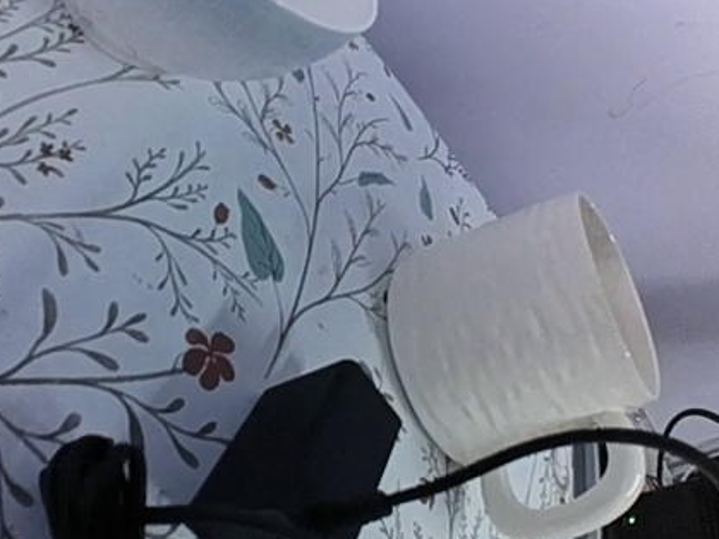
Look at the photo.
Estimate the distance from the camera to the spot at x=476, y=409. Write numbers in words.
Answer:
Eight inches.
Compute the depth of the spot at x=127, y=308 in camera coordinates. Write numbers in words.
Answer:
Five inches.
please estimate depth for the spot at x=242, y=206
Write numbers in words.
Answer:
Seven inches.
What's the depth of the spot at x=397, y=230 in this frame? Write numbers in words.
Answer:
Eleven inches.
